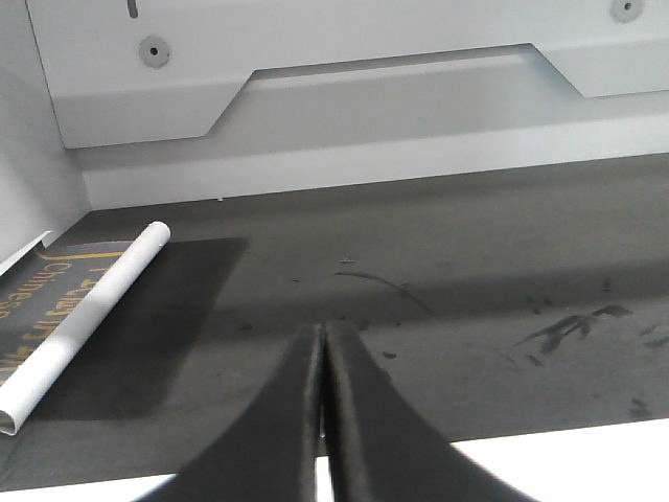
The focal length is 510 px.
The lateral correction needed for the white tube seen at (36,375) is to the left.
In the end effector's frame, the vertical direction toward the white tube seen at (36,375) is down.
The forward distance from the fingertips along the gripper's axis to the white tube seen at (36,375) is 269 mm.
